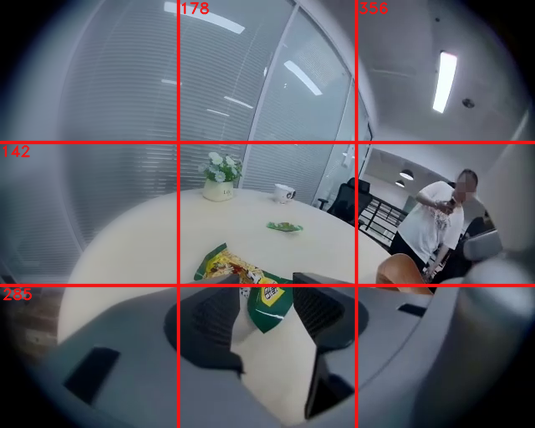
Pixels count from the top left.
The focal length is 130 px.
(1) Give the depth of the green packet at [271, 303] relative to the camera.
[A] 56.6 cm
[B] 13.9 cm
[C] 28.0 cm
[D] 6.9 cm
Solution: B
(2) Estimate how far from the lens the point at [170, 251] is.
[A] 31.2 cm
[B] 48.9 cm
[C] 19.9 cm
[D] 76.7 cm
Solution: C
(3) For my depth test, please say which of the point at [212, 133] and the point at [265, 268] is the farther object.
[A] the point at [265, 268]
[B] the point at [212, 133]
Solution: B
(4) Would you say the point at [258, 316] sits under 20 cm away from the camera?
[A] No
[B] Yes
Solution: B
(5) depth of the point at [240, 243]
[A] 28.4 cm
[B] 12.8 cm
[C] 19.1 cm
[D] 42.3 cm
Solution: A
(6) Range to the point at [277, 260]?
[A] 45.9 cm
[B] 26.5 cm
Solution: B
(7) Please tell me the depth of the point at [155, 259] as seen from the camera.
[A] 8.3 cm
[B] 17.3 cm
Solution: B
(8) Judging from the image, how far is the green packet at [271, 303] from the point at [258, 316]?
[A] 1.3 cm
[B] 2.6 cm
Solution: B
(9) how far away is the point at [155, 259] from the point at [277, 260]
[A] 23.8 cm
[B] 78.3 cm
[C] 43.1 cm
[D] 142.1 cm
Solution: A
